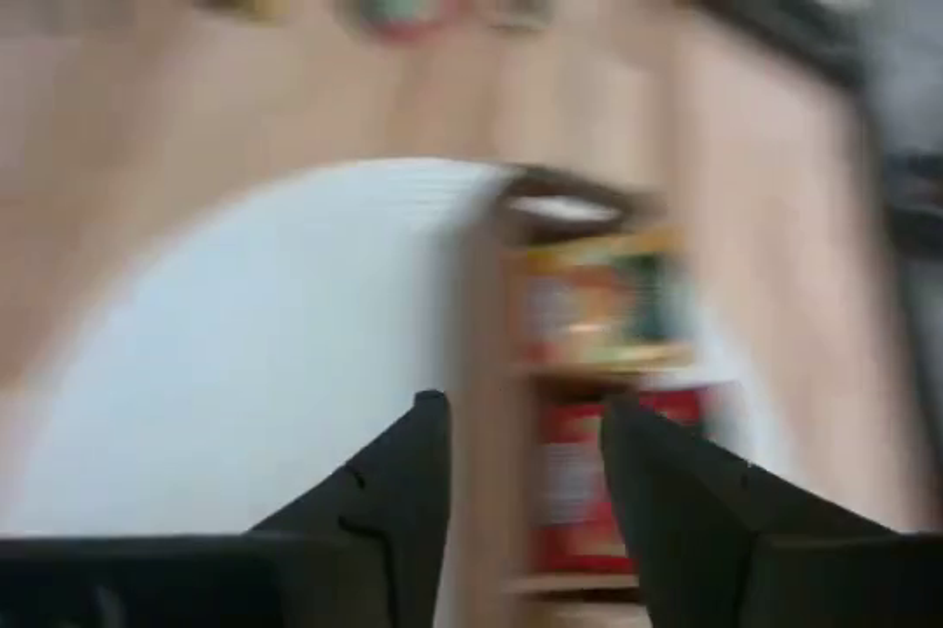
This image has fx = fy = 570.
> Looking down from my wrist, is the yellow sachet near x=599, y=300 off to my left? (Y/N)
N
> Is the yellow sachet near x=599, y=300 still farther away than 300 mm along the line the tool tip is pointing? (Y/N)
N
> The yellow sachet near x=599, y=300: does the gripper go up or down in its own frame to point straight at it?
down
